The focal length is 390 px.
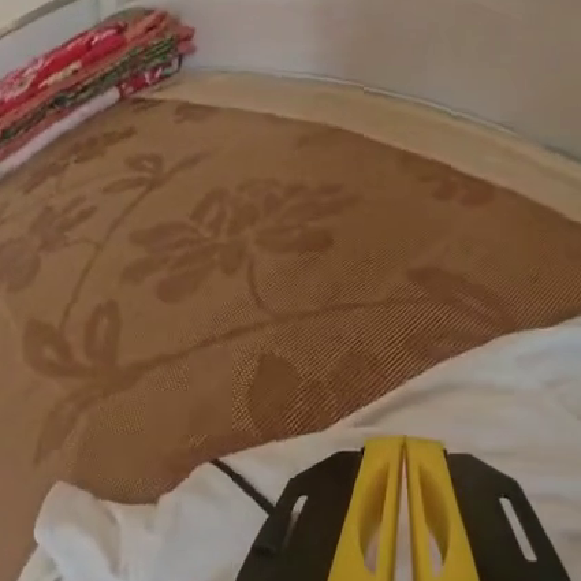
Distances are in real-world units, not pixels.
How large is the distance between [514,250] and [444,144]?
0.700 feet

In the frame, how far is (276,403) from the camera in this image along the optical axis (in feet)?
0.834

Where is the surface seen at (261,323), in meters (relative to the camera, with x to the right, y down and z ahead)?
(-0.022, 0.024, 0.305)

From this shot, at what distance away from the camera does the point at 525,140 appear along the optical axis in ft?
1.612

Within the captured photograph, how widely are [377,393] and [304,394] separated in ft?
0.163

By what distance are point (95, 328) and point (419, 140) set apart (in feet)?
1.381

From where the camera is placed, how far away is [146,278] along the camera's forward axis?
36.8 cm

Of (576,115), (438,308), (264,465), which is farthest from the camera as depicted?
(576,115)

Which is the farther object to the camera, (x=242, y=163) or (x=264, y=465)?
(x=242, y=163)

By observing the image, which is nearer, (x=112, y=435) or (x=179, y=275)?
(x=112, y=435)

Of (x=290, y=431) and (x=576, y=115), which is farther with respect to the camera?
(x=576, y=115)

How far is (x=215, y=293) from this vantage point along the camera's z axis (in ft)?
1.106

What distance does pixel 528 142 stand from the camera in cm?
48.6

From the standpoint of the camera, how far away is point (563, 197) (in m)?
0.394

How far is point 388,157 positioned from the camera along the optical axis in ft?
1.512

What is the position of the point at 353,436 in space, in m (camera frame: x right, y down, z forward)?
(0.034, 0.082, 0.209)

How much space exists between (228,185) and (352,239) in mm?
173

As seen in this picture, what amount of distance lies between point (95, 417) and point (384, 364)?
21.9cm

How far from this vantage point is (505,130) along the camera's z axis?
0.507 metres

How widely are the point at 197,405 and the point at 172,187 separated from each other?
0.298 metres

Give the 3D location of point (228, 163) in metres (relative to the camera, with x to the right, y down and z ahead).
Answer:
(-0.079, -0.157, 0.492)

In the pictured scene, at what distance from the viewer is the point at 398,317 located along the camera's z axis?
290 mm

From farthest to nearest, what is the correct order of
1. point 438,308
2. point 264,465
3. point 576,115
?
point 576,115 > point 438,308 > point 264,465
